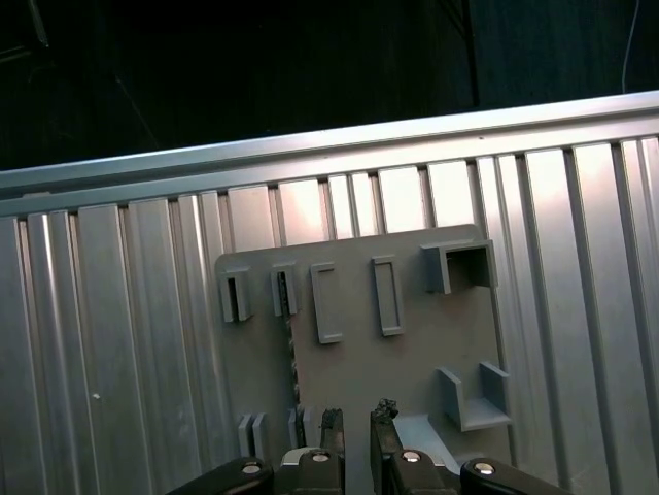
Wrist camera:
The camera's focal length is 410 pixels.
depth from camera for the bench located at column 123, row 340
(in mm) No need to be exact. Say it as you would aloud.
three hundred sixteen millimetres

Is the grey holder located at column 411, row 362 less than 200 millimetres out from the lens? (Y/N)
N

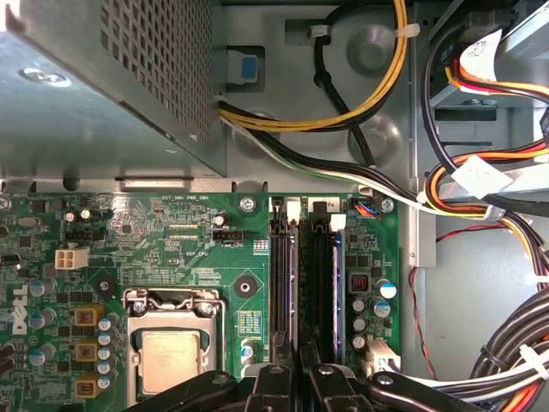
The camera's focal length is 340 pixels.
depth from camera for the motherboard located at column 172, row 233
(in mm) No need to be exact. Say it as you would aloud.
one hundred eighty millimetres

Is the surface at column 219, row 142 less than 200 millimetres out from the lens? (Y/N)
Y

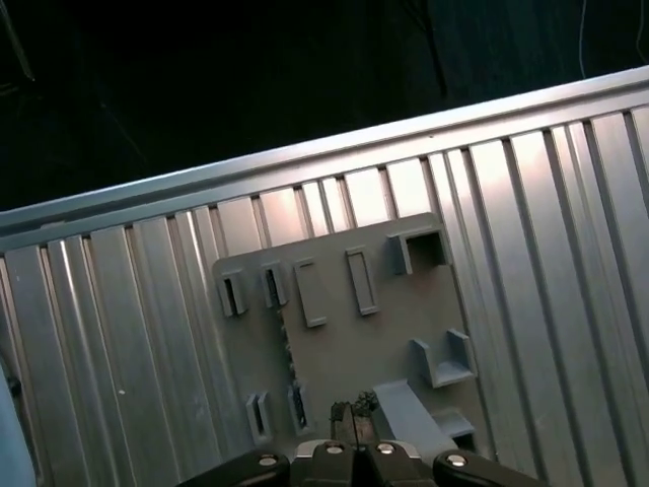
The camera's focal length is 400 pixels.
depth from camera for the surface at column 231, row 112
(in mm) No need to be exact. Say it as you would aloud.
one thousand one hundred eighty-nine millimetres

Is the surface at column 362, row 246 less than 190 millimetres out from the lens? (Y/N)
N

